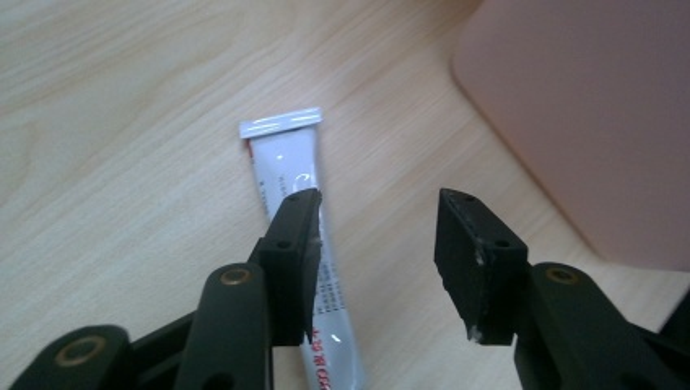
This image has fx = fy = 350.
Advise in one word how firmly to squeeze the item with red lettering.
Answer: Gently
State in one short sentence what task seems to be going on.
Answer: The gripper seems to be reaching to pick up the white tube.
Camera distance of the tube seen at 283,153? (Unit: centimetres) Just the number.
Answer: 15
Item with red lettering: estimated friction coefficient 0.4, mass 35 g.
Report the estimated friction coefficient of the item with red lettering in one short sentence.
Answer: Its estimated friction coefficient is 0.4.
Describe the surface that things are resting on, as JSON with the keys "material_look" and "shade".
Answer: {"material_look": "wood grain", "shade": "light"}
